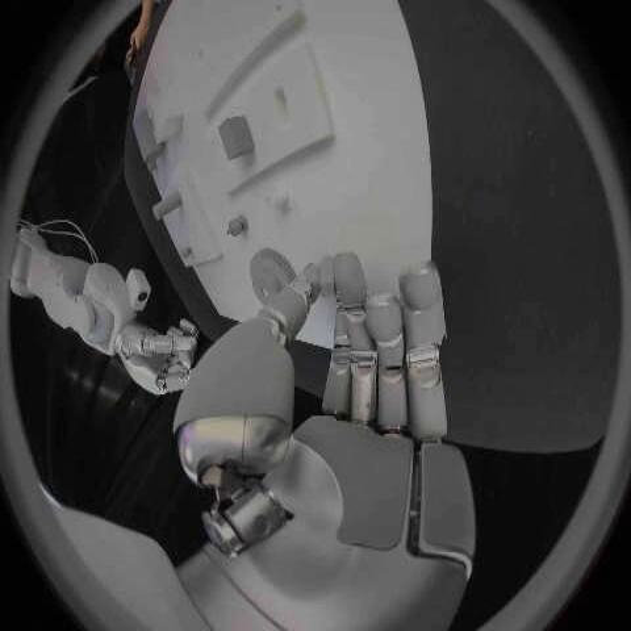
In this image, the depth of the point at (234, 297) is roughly 26.1 cm.
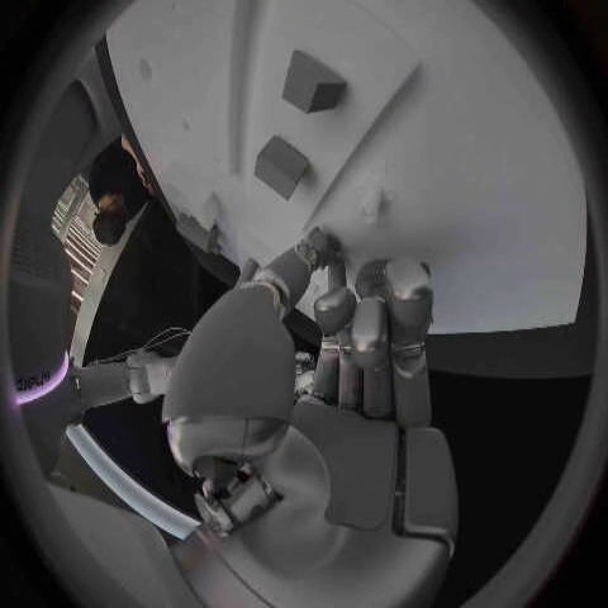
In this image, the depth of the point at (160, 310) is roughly 94.2 cm.
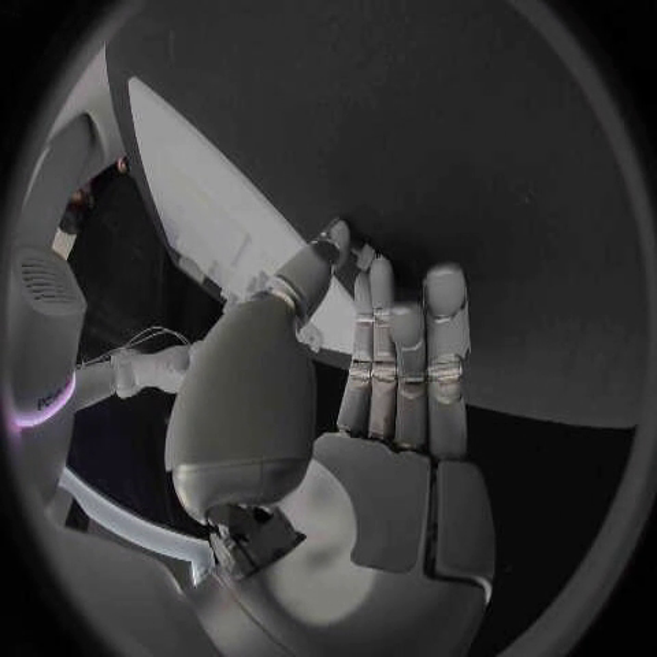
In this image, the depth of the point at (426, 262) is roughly 11.4 cm.
